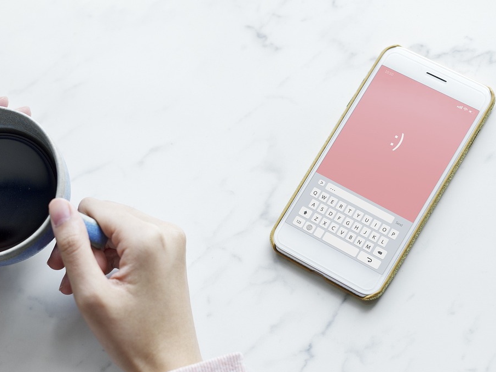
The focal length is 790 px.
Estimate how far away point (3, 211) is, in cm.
44.1
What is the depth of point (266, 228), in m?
0.494
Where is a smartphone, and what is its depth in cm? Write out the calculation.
Pixel: (381, 172)
Edges: (318, 273), (447, 69)
Span in the image = sqrt((447 - 318)^2 + (273 - 69)^2) = 241 px
Physical span: about 14.7 cm
Depth = focal length * physical span / span in the image = 790 * 14.7 / 241 = 48.2 cm
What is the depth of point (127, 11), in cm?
51.9
